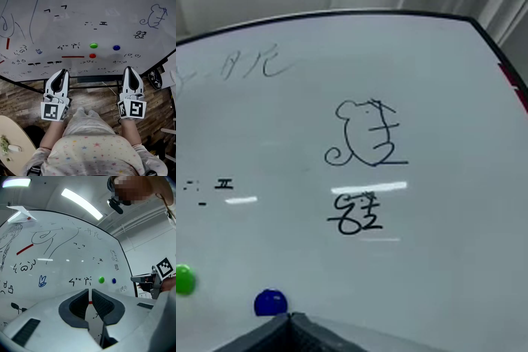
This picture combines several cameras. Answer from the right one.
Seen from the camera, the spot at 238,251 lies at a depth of 19.1 cm.
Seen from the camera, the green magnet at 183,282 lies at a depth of 16.3 cm.
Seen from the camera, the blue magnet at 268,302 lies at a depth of 16.7 cm.
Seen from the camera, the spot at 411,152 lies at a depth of 25.7 cm.
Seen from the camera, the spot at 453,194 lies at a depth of 23.4 cm.
